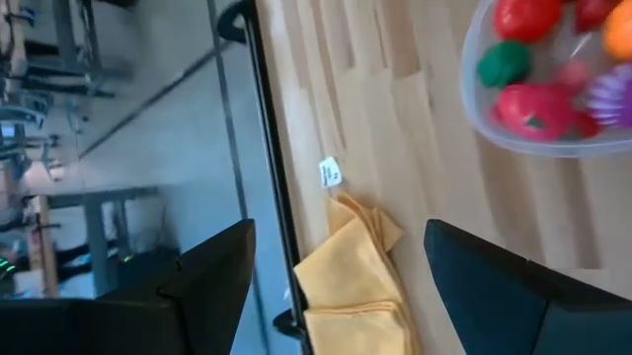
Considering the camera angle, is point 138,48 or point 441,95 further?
point 138,48

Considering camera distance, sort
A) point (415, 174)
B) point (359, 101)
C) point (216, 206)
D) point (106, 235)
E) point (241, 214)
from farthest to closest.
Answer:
1. point (106, 235)
2. point (216, 206)
3. point (241, 214)
4. point (359, 101)
5. point (415, 174)

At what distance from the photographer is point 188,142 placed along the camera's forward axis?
2520 millimetres

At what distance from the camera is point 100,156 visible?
12.879 ft

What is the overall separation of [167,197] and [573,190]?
3013 mm

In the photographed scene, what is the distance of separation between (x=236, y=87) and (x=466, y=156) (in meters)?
1.935

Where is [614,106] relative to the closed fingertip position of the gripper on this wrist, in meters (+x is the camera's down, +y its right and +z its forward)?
(-0.079, 0.231, 0.147)

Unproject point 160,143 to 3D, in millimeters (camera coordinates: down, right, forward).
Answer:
(-331, -1412, 2849)

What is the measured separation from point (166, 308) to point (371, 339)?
1.554 feet

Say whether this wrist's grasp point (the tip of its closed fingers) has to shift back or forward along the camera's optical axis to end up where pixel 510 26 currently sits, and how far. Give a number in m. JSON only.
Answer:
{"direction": "forward", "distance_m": 0.182}

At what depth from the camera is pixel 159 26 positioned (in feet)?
8.724

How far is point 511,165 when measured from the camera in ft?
1.111

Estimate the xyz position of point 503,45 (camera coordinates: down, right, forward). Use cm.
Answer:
(-12.6, 17.3, 29.7)

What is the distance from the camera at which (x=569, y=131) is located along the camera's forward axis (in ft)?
0.911

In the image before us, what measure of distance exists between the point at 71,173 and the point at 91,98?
0.958 meters

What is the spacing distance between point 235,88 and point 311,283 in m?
1.822

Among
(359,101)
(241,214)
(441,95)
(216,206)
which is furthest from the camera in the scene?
(216,206)

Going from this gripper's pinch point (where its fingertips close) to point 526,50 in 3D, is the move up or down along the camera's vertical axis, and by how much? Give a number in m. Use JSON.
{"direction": "up", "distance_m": 0.139}

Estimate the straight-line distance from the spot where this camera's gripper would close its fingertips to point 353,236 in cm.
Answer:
35.8

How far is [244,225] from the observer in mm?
98

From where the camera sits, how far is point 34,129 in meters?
3.667

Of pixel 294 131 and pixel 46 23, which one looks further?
pixel 46 23

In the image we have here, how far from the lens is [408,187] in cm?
41.9

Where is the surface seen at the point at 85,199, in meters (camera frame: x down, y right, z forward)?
(0.210, -2.544, 3.459)

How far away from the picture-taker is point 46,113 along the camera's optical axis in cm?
373.1

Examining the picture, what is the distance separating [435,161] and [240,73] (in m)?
1.882

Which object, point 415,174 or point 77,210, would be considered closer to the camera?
point 415,174
